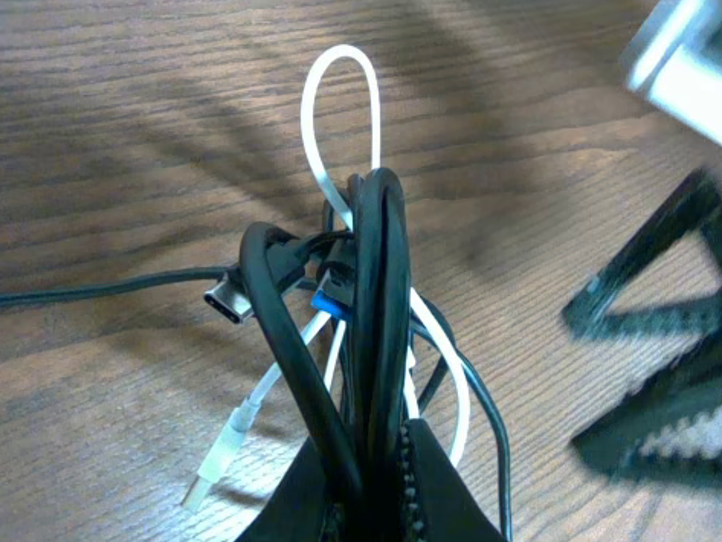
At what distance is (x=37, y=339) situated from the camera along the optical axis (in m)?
0.177

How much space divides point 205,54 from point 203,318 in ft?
0.386

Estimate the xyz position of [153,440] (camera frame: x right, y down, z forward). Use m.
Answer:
(-0.077, 0.063, 0.185)

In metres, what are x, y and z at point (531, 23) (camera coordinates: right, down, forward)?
(0.109, -0.158, 0.311)

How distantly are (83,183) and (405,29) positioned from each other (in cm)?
18.1

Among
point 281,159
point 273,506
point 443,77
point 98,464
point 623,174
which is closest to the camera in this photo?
point 273,506

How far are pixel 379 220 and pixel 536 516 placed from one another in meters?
0.216

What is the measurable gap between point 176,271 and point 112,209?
0.033m

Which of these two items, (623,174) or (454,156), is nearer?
(454,156)

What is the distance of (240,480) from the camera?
0.635 ft

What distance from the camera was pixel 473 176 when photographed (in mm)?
269

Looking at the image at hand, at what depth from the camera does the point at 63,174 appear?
190mm

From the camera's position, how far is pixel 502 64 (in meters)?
0.293

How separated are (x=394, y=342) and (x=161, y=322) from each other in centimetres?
13.6

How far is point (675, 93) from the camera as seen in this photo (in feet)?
0.372

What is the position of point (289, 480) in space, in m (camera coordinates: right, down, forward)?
(-0.010, 0.029, 0.069)

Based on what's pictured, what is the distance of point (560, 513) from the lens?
248mm

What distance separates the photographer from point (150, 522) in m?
0.179

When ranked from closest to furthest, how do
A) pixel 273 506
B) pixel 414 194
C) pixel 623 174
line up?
pixel 273 506
pixel 414 194
pixel 623 174

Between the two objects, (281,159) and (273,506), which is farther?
(281,159)

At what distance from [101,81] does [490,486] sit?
0.814 ft

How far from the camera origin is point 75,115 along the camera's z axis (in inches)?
7.72

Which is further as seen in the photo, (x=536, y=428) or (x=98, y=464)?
(x=536, y=428)
